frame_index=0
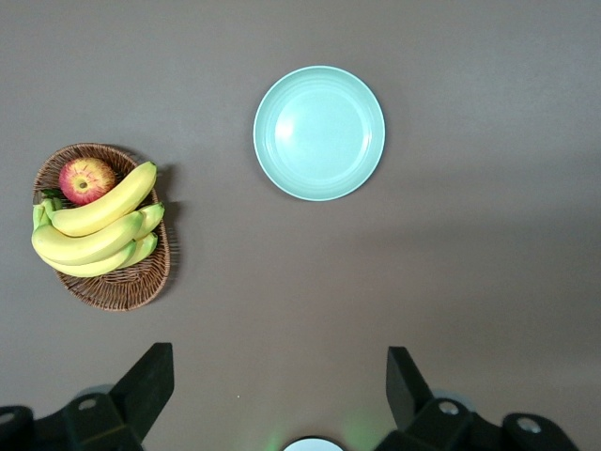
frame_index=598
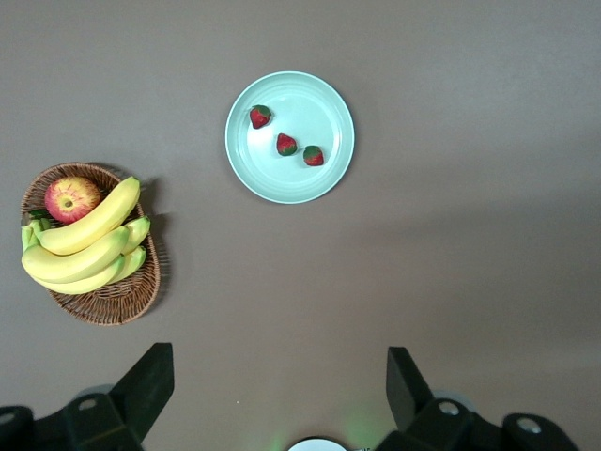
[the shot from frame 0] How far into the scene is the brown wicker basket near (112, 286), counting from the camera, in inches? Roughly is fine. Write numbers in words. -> twenty-five inches
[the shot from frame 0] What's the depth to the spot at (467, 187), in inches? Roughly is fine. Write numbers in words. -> twenty-three inches
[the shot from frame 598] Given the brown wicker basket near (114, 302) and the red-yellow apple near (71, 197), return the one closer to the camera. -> the red-yellow apple
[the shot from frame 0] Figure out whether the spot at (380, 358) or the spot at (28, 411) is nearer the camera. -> the spot at (28, 411)
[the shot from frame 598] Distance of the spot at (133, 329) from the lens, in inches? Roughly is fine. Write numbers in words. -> twenty-six inches
